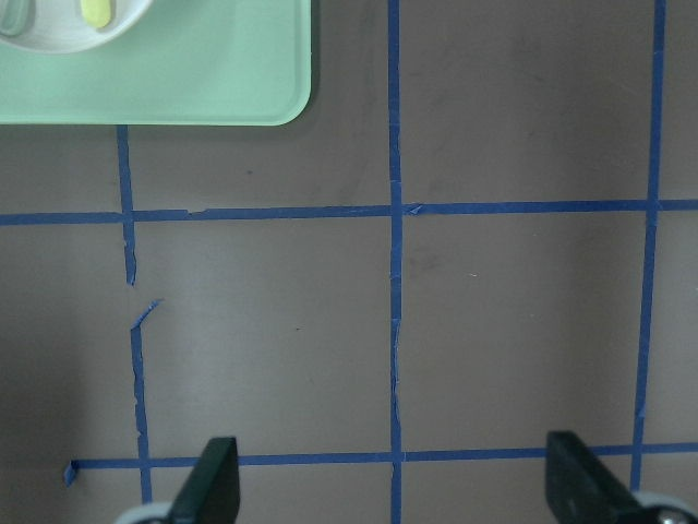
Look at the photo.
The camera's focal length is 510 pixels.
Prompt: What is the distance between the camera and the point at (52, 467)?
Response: ~48.8 cm.

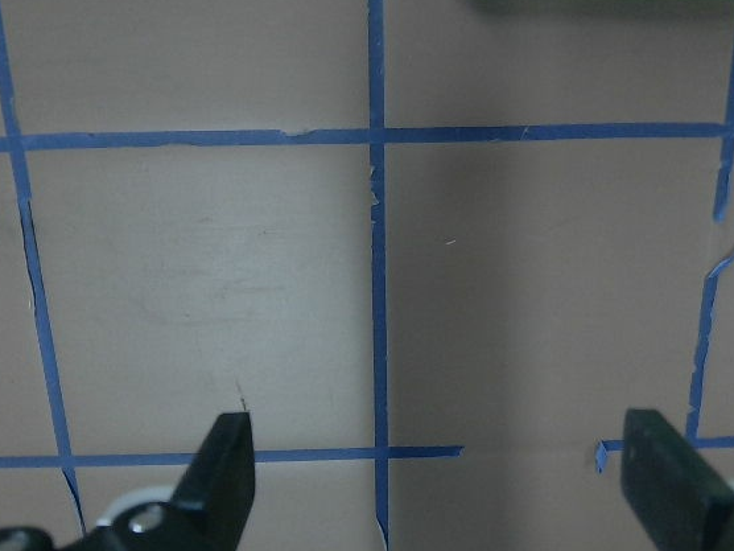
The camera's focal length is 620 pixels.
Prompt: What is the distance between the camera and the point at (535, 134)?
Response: ~40.9 cm.

